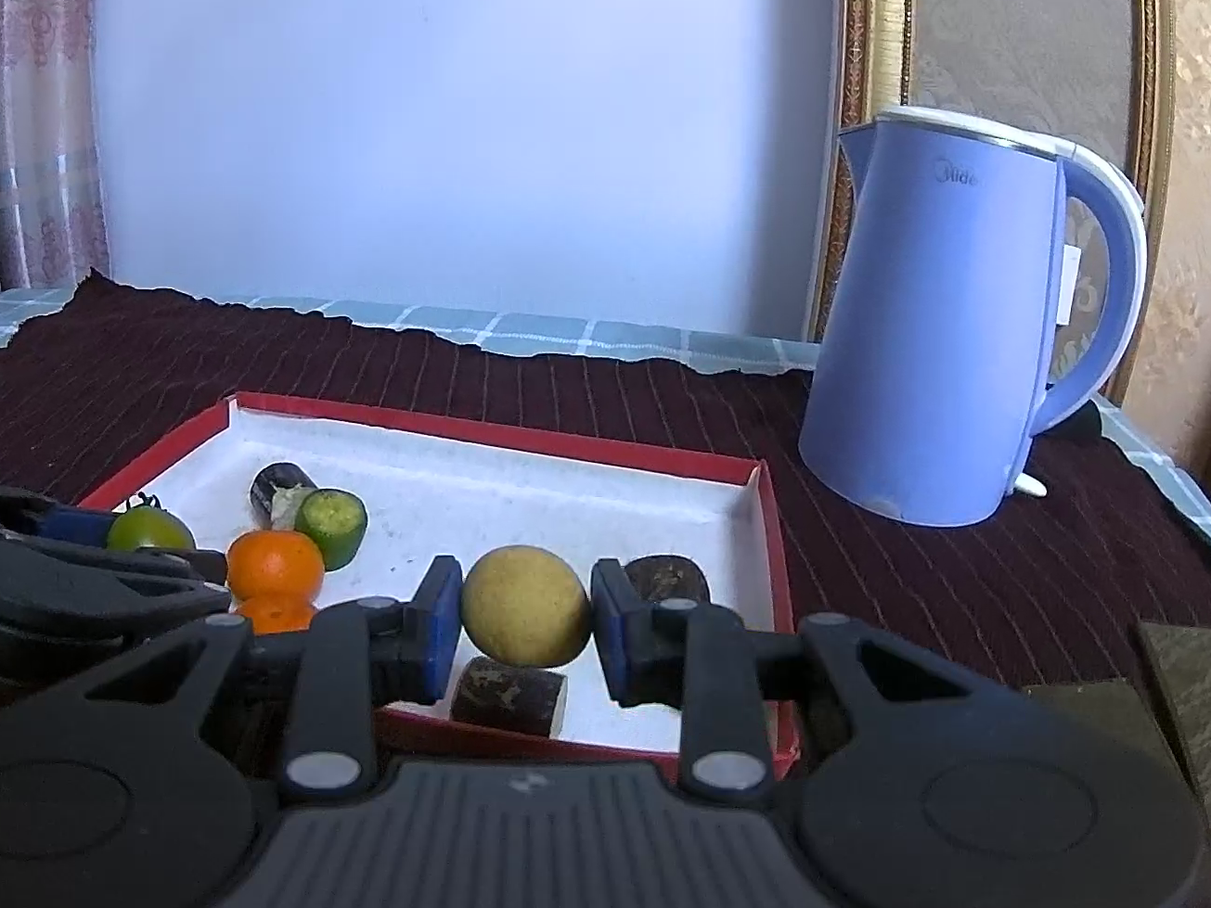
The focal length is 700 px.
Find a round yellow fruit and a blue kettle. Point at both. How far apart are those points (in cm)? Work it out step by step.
Round yellow fruit: pixel (527, 612), depth ~ 12.7 cm
Blue kettle: pixel (929, 399), depth ~ 33.9 cm
Offset in the image plane ~ 22.8 cm
Depth offset = 33.9 - 12.7 = 21.2 cm
Total distance = sqrt(offset in the image plane**2 + depth offset**2) = sqrt(22.8**2 + 21.2**2) = 31.1 cm
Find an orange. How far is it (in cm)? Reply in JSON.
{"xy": [264, 562], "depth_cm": 26.2}
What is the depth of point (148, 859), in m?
0.04
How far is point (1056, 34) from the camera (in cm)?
49.0
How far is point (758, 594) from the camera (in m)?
0.29
